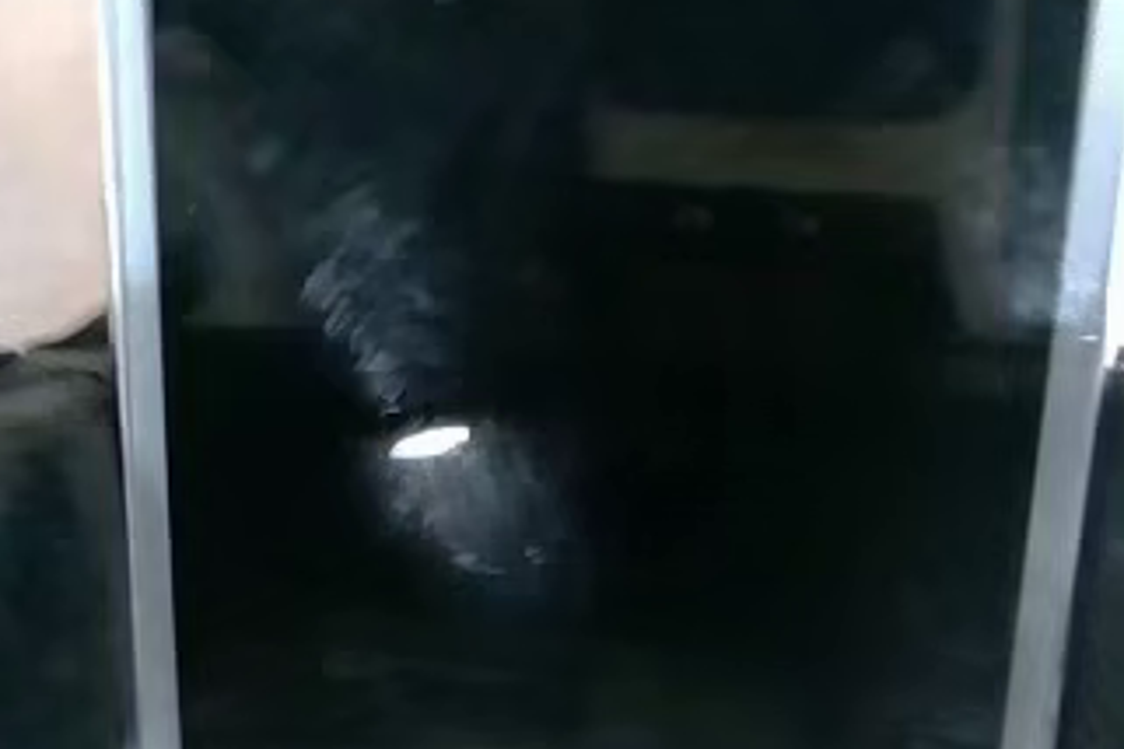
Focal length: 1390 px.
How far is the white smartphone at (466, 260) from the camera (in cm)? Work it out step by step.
True span ≈ 5.3 cm
Edge pixels: (117, 260), (1104, 260)
Span in pixels = 1104 - 117 = 987 px
Distance = focal length · true span / span in pixels = 1390 · 5.3 / 987 = 7.5 cm
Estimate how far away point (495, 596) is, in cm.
8.0
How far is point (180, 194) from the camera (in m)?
0.078
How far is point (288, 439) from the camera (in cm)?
8.0
